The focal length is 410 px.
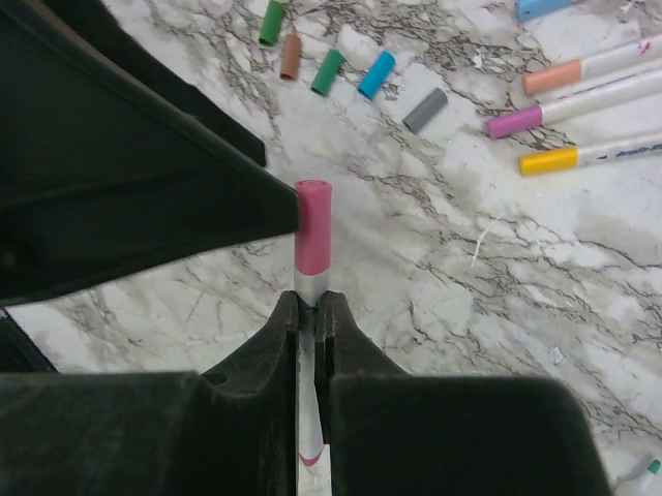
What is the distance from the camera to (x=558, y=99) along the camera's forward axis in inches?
9.41

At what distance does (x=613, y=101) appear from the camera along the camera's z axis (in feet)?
0.773

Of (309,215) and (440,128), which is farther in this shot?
(440,128)

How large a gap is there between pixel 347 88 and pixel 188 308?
20.6 cm

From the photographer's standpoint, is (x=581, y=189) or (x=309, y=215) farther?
(x=581, y=189)

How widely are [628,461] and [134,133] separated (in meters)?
0.294

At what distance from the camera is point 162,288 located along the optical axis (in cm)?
32.9

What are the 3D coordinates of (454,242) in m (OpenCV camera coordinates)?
(0.079, -0.005, 0.263)

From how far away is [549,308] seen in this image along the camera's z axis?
9.64 inches

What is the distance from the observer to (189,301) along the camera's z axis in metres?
0.321

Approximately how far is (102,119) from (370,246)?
205mm

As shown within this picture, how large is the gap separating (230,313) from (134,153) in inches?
8.90

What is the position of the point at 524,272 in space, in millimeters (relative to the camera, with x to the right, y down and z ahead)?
(118, 14, 250)

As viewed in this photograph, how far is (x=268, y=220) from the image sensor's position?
0.119m

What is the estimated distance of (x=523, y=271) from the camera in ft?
0.821

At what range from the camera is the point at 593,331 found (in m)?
0.237

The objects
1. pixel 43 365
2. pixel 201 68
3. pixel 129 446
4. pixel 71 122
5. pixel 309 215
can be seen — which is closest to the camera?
pixel 129 446
